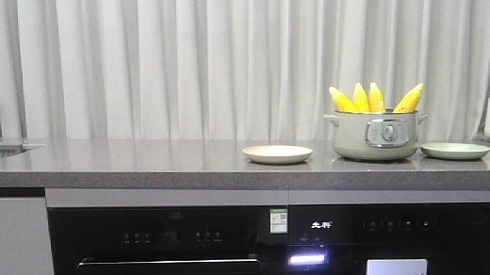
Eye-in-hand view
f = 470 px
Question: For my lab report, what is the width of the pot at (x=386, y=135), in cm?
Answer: It measures about 12.1 cm.

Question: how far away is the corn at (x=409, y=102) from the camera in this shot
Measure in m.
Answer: About 1.315 m.

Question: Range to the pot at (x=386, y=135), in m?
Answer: Depth: 1.224 m.

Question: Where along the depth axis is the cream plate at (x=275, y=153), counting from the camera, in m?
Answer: 1.340 m.

